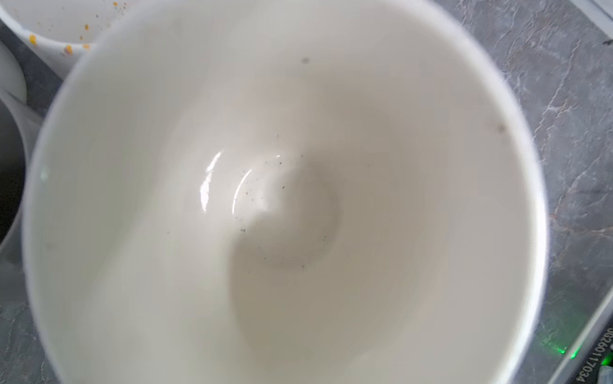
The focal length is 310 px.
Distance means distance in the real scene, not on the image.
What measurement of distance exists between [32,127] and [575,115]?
36.3 centimetres

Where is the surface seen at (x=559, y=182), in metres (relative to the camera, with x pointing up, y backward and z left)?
(0.006, -0.265, -0.198)

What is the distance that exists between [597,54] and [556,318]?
21.5 cm

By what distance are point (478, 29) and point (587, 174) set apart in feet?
0.461

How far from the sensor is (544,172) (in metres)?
0.265

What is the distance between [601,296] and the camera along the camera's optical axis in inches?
9.82

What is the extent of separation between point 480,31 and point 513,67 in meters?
0.039

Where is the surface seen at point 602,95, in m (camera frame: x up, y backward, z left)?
(0.074, -0.290, -0.245)

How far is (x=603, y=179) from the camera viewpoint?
273 millimetres

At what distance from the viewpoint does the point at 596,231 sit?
26.1cm

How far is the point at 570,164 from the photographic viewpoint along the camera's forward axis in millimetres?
271

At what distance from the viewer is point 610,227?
0.264 m

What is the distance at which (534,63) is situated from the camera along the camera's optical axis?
0.940ft

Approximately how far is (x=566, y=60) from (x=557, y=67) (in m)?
0.012

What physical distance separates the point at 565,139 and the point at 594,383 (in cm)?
17.1

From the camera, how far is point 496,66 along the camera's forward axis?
27.9 cm

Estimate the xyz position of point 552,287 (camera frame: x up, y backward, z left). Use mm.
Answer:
(-68, -245, -183)

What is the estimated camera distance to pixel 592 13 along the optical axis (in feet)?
1.032
